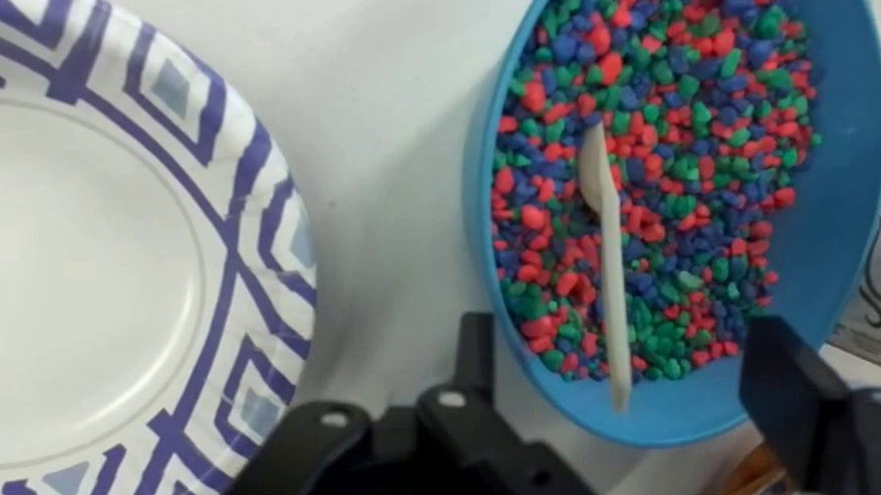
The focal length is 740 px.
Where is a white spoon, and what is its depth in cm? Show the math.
Pixel: (614, 277)
Edge pixels: (589, 127), (630, 393)
Size in the image = √((630 - 589)² + (393 - 127)²) = 269 px
True size ≈ 9.0 cm
Distance from the camera = focal length · true size / size in the image = 740 · 9.0 / 269 = 24.8 cm
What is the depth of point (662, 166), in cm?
25.9
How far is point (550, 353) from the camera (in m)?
0.233
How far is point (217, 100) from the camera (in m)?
0.181
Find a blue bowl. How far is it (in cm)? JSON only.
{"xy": [842, 146], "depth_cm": 27.9}
